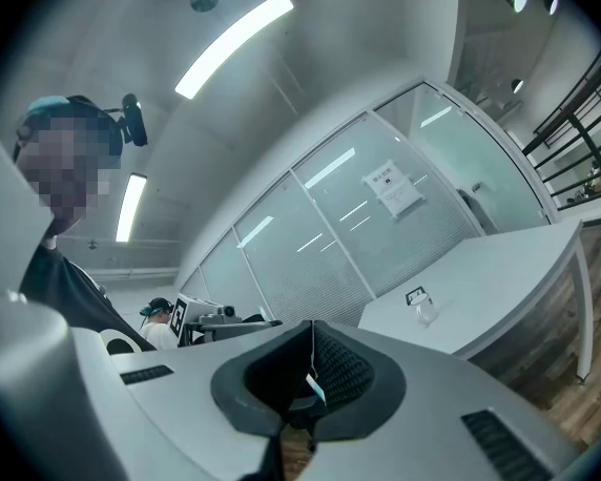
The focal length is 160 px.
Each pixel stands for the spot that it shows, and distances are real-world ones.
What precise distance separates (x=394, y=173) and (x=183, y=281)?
3.74 m

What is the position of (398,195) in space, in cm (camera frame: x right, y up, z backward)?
(85.2, 39.6, -121.8)

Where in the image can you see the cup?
[425, 307]

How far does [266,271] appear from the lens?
1809mm

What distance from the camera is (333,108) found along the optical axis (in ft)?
5.17

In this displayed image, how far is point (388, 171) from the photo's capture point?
1.27 meters

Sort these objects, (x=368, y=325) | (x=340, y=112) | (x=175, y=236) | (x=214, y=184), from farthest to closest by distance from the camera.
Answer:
(x=175, y=236) → (x=214, y=184) → (x=340, y=112) → (x=368, y=325)

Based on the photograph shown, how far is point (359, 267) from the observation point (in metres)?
1.35

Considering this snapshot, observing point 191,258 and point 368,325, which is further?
point 191,258

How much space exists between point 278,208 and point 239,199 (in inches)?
27.38

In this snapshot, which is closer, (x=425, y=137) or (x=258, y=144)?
(x=425, y=137)

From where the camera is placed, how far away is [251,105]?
1863 mm

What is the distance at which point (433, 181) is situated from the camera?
1.09 metres

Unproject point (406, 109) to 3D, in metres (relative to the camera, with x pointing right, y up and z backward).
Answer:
(1.124, 1.453, -1.238)

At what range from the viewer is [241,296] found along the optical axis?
1970 millimetres

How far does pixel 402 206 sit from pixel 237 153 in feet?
7.70

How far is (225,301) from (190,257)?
1170 millimetres

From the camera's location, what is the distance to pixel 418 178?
114.9cm
